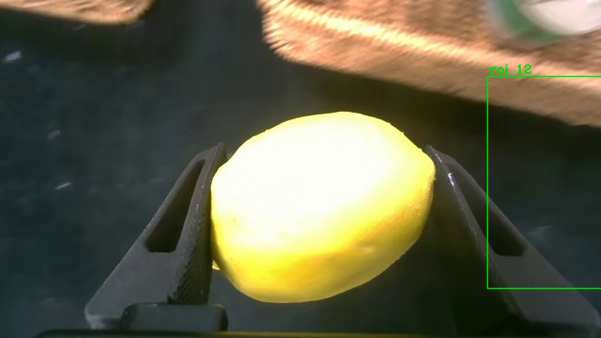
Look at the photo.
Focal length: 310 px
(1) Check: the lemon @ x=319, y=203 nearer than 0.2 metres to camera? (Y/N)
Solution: Y
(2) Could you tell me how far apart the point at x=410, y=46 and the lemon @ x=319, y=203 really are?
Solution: A straight line from the point at x=410, y=46 to the lemon @ x=319, y=203 would be 0.094 metres long.
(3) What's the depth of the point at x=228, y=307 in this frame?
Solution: Looking through the camera, the point at x=228, y=307 is about 0.219 metres away.
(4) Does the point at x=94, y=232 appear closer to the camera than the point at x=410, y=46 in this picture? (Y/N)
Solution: N
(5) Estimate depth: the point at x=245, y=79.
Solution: Seen from the camera, the point at x=245, y=79 lies at a depth of 0.204 metres.
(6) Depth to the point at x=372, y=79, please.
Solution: The camera is separated from the point at x=372, y=79 by 0.203 metres.
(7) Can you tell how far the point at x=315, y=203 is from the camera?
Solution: The camera is separated from the point at x=315, y=203 by 0.087 metres.
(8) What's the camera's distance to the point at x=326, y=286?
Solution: From the viewpoint of this photo, the point at x=326, y=286 is 0.095 metres away.
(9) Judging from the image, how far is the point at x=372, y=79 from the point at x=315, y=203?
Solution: In the real scene, the point at x=372, y=79 and the point at x=315, y=203 are separated by 0.143 metres, point to point.
